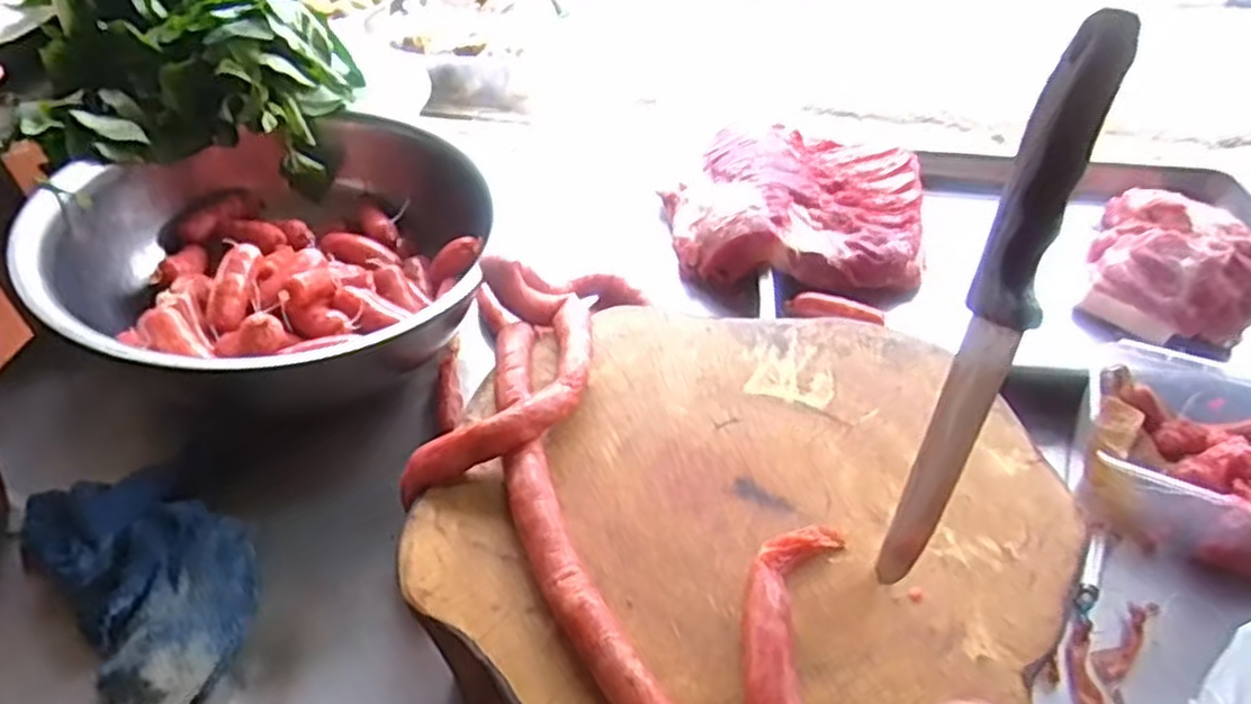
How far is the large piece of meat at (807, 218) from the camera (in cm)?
88.8
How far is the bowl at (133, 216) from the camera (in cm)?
72.0
